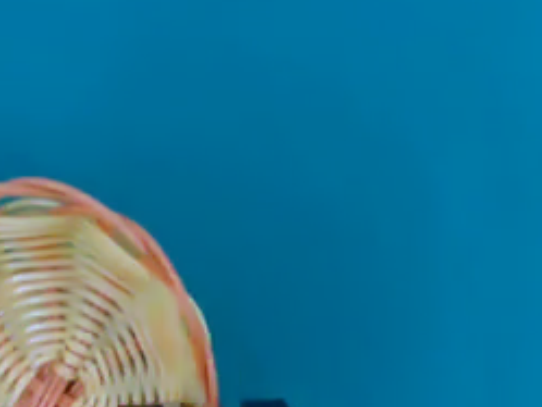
The spot at pixel column 288, row 149 is how far from the camera (m)?
=> 0.340 m
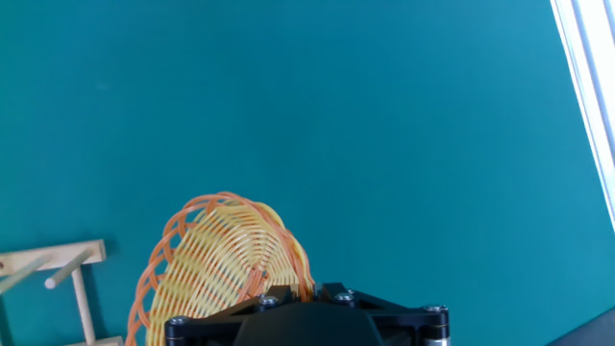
The spot at pixel column 12, row 209 is how far from the camera (m)?
=> 0.458 m
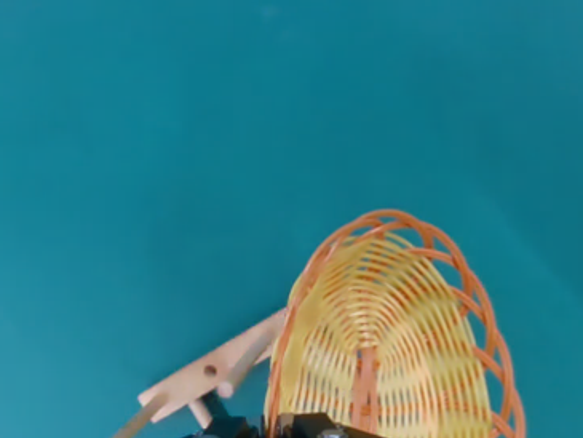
The spot at pixel column 128, row 136 is how far from the camera (m)?
=> 0.480 m
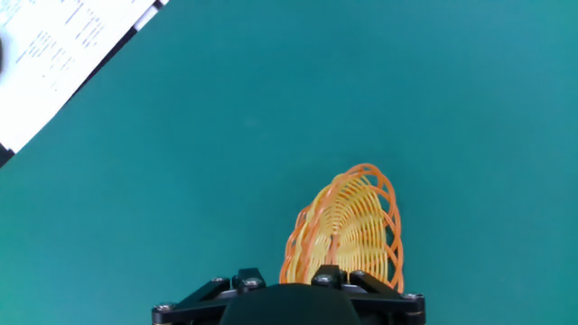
The spot at pixel column 101, row 136 is how far from the camera (m)?
=> 0.431 m
